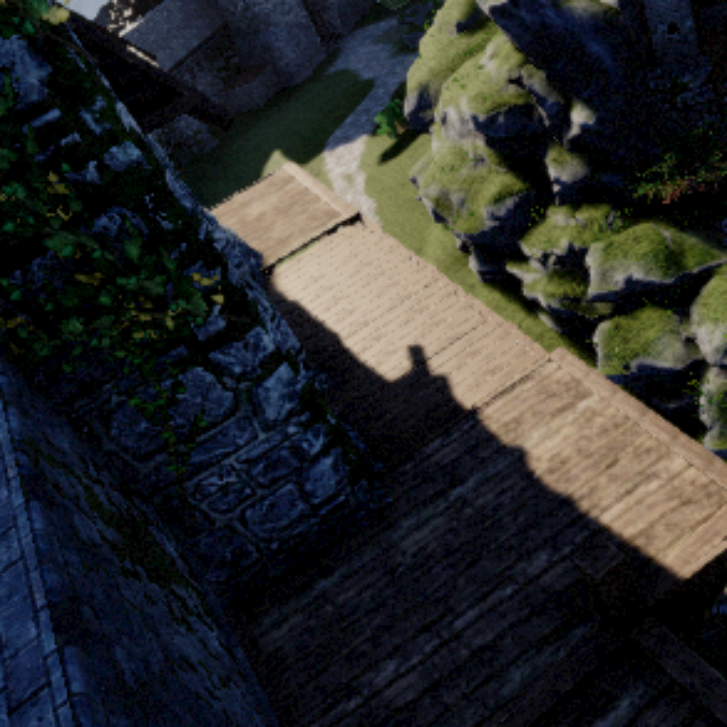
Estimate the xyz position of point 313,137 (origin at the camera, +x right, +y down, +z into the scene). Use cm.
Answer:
(-207, -1119, 4238)

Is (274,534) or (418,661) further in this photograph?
(274,534)

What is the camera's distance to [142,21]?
47795 mm

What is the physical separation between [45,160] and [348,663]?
5.43 meters

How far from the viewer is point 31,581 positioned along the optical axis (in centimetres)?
461

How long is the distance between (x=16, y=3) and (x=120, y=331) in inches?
107

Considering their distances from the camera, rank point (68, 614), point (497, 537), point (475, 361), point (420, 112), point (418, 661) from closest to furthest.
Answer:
point (68, 614) < point (418, 661) < point (497, 537) < point (475, 361) < point (420, 112)

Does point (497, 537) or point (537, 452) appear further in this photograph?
point (537, 452)

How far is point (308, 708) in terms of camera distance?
26.3 feet

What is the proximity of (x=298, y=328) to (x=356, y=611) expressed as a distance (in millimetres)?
6918

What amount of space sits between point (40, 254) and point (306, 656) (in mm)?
4688

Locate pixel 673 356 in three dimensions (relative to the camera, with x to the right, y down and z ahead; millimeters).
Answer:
(6485, -164, 15737)

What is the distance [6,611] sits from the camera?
4.50m

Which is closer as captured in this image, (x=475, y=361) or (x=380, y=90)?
(x=475, y=361)

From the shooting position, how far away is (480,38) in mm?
26403

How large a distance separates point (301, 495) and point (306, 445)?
0.67 meters

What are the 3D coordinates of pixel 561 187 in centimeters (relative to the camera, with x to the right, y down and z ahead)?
(492, -425, 1921)

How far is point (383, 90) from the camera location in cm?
4266

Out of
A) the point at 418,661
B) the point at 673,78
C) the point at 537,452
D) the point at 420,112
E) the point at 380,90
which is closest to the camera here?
the point at 418,661

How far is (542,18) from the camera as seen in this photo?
62.6 ft

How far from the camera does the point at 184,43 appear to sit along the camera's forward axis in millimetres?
50177

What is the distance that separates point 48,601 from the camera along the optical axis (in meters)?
4.40

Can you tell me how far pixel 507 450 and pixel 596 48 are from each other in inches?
521
